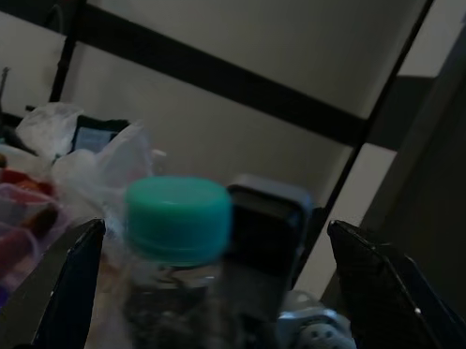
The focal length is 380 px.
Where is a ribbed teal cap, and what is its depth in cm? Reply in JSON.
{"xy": [179, 216], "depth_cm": 9.4}
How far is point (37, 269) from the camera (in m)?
0.078
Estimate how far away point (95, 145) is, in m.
0.734
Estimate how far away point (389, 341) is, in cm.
7.6
